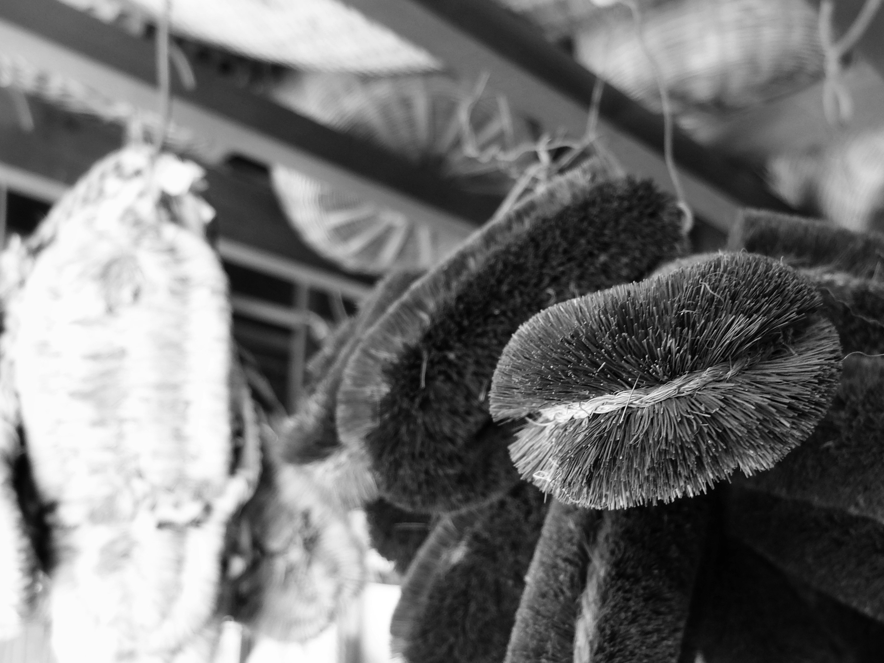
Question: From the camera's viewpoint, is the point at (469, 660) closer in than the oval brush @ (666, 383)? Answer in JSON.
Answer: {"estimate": false}

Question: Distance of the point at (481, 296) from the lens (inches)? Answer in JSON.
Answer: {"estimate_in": 17.6}

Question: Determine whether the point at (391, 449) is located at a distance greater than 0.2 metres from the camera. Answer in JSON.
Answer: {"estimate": true}

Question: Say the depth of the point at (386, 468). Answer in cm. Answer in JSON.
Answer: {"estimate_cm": 44.8}

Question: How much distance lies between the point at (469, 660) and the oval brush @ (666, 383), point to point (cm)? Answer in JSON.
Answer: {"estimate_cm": 18.4}

